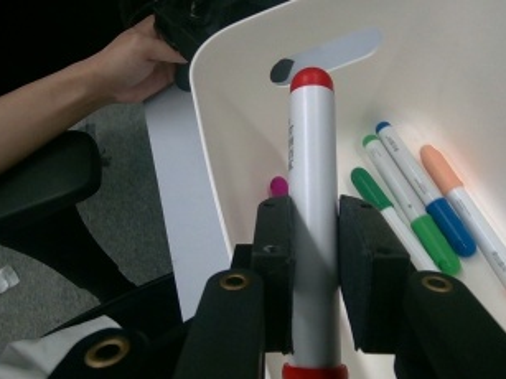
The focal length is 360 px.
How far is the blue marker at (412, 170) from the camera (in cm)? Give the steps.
True size ≈ 12.9 cm
Edges: (380, 124), (470, 254)
Size in the image = √((470 - 380)² + (254 - 124)²) = 158 px
Depth = focal length × true size / size in the image = 360 × 12.9 / 158 = 29.4 cm
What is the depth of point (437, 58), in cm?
26.2
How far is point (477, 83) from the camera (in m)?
0.243
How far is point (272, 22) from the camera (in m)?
0.220
